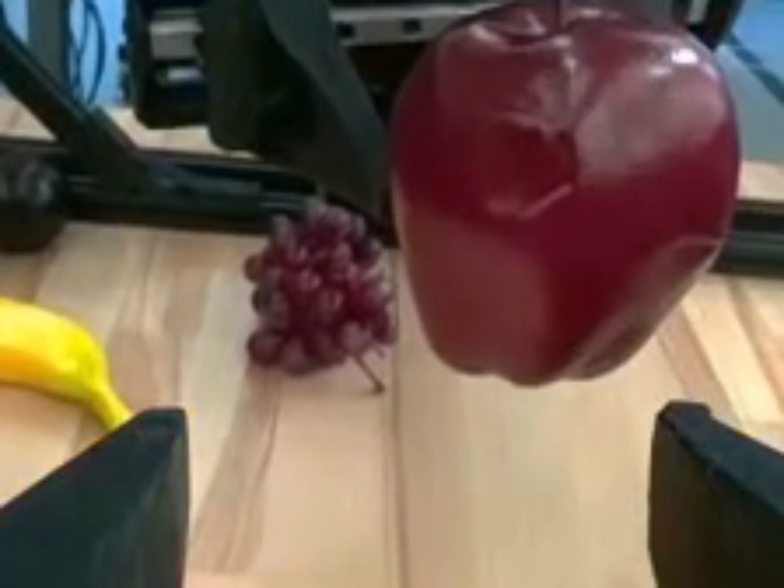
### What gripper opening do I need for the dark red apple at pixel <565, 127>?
Roughly 74 mm.

